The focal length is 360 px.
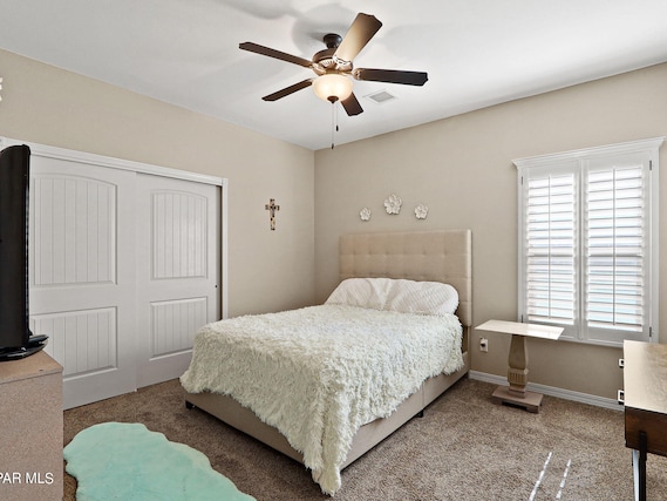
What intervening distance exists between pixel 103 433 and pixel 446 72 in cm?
372

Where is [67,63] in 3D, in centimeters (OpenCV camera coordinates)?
(-207, -145, 292)

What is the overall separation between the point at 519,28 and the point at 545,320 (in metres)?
2.35

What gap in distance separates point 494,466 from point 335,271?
3.10 metres

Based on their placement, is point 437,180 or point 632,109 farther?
point 437,180

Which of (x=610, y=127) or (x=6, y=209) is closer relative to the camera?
(x=6, y=209)

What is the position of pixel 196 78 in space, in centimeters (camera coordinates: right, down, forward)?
(-115, -145, 311)

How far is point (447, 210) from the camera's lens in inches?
152

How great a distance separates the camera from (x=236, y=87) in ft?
10.7

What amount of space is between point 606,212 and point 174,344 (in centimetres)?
414

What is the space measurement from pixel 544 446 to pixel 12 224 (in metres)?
3.01

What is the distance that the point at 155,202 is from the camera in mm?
3584

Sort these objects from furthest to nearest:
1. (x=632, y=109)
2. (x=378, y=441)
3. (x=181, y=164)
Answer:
(x=181, y=164), (x=632, y=109), (x=378, y=441)

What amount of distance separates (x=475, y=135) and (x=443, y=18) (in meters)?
1.61

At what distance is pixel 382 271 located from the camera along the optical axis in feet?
14.1

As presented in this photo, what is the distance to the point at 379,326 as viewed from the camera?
2908 mm

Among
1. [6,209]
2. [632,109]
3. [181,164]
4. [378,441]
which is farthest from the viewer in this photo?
[181,164]

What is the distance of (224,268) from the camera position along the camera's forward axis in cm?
408

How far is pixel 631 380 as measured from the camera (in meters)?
1.39

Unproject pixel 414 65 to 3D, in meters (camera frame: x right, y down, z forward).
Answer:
(0.64, -1.45, 2.82)

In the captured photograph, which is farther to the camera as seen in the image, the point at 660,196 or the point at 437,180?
the point at 437,180

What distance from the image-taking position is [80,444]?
248 cm

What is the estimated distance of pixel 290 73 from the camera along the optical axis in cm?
299
